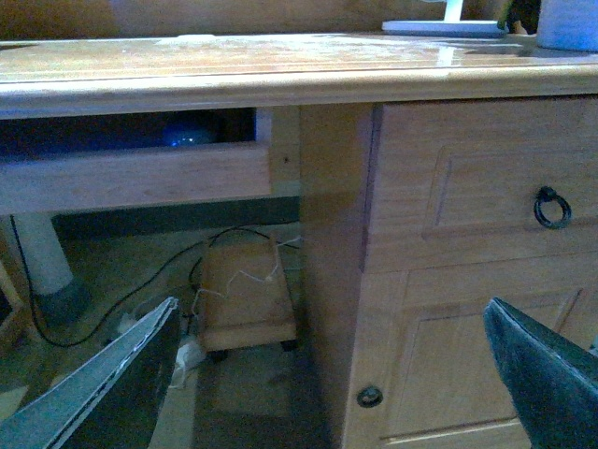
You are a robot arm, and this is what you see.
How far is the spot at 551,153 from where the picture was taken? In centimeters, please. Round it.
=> 39 centimeters
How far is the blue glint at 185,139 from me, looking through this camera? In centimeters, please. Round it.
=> 32 centimeters
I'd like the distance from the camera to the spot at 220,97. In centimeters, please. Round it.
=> 30 centimeters
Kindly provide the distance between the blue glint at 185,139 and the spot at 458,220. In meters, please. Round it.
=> 0.30 meters
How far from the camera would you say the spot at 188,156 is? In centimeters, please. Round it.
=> 32 centimeters
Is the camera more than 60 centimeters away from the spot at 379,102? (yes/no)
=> No
